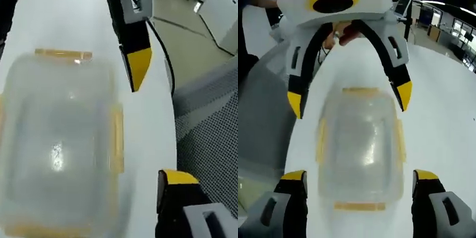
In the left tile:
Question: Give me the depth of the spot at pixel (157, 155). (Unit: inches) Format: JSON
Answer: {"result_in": 8.9}

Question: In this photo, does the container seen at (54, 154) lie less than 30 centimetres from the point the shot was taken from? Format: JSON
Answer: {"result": true}

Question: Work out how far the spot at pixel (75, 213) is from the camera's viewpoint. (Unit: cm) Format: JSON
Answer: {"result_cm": 16.8}

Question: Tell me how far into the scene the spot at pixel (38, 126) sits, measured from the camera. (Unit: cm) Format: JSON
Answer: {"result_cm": 19.0}

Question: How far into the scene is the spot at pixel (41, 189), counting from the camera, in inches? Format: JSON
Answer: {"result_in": 6.5}

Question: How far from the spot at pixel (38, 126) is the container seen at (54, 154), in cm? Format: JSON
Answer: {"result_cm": 4.1}

